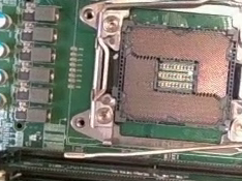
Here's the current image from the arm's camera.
Query: How wide does the CPU socket at (173, 72) measure (millimeters)? No need to be exact. Reply in plain English.
Result: About 58 mm.
